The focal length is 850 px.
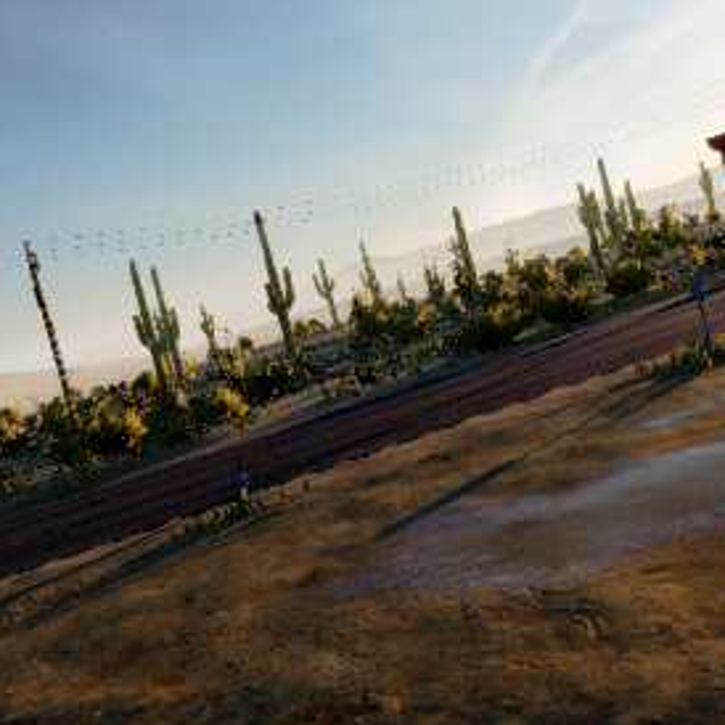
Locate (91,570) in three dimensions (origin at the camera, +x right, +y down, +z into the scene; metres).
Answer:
(-5.19, 3.97, 16.09)

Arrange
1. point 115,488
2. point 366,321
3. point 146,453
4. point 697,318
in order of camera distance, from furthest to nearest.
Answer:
point 366,321 > point 146,453 > point 697,318 > point 115,488

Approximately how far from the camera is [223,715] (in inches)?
356

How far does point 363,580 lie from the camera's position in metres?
11.9

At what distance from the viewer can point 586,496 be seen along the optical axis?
13073mm

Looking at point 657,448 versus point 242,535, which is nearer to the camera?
point 657,448

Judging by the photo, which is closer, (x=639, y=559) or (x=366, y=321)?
(x=639, y=559)

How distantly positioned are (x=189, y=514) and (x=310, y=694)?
9.81 meters

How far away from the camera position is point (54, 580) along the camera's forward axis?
16028 millimetres

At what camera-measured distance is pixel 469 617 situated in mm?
9818

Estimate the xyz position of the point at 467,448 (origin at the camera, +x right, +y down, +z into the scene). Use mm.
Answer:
(2150, 1799, 17800)

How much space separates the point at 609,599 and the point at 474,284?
55.1m

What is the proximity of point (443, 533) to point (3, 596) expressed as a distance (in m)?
8.65

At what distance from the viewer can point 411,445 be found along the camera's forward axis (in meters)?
19.5

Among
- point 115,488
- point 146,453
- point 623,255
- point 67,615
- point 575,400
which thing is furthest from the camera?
point 623,255

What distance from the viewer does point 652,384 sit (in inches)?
759

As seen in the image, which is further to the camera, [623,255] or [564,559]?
[623,255]

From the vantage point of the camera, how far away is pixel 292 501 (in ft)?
55.3

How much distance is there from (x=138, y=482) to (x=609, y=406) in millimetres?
13560

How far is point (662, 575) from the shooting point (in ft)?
31.5

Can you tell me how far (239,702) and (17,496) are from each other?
69.4 feet

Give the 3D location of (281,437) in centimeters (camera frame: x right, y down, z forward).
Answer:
(-248, 229, 2563)

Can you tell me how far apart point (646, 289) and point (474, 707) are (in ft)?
104
